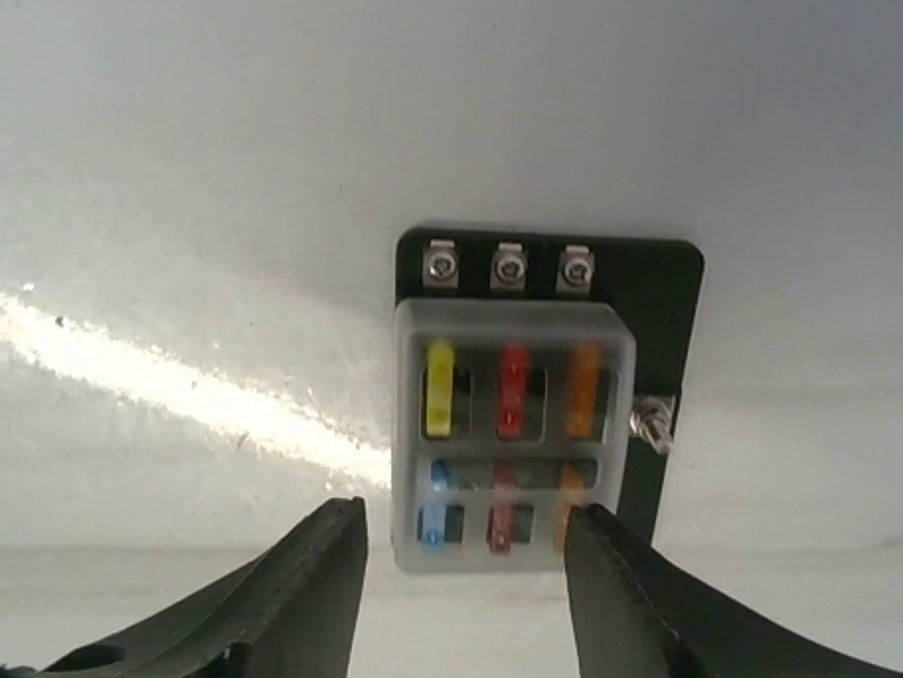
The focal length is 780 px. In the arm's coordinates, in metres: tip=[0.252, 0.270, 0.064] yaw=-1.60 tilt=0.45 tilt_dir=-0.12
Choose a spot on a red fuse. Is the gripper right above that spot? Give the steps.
Red fuse: at (516, 360)
Where the gripper would land: (449, 469)
Offset right in the image ~ 0.014 m
Offset up in the image ~ 0.024 m
Image right, in the arm's axes = (cos(yaw), sin(yaw)) = (cos(-1.60), sin(-1.60)) = (-0.029, -1.000)
Image up, in the arm's axes = (-sin(yaw), cos(yaw)) = (1.000, -0.029)
Move = offset right * image right + offset up * image up = 0.014 * (-0.029, -1.000) + 0.024 * (1.000, -0.029) = (0.024, -0.015) m
Target = tip + move = (0.252, 0.270) + (0.024, -0.015) = (0.276, 0.255) m
Length of the move = sqrt(0.024**2 + (-0.015)**2) = 0.028 m
Lined up (within 0.02 m)? 0.028 >= 0.02, so no
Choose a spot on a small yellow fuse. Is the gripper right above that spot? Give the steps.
Small yellow fuse: at (441, 358)
Where the gripper would land: (449, 469)
Offset right in the image ~ -0.001 m
Offset up in the image ~ 0.025 m
Image right, in the arm's axes = (cos(yaw), sin(yaw)) = (cos(-1.60), sin(-1.60)) = (-0.029, -1.000)
Image up, in the arm's axes = (-sin(yaw), cos(yaw)) = (1.000, -0.029)
Move = offset right * image right + offset up * image up = -0.001 * (-0.029, -1.000) + 0.025 * (1.000, -0.029) = (0.025, 0.000) m
Target = tip + move = (0.252, 0.270) + (0.025, 0.000) = (0.277, 0.270) m
Length of the move = sqrt(0.025**2 + 0.000**2) = 0.025 m
Lined up (within 0.02 m)? 0.025 >= 0.02, so no
